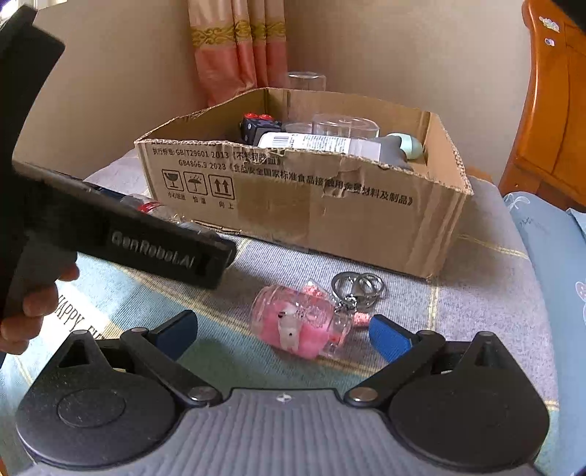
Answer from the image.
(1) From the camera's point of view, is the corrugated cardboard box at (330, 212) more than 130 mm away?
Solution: Yep.
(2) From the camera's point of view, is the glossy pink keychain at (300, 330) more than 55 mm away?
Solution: Yep.
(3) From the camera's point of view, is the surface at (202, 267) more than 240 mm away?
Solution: Nope.
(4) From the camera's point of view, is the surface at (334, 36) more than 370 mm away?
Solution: Yep.
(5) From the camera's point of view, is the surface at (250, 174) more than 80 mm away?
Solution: Yep.
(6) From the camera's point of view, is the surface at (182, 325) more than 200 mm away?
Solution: Nope.
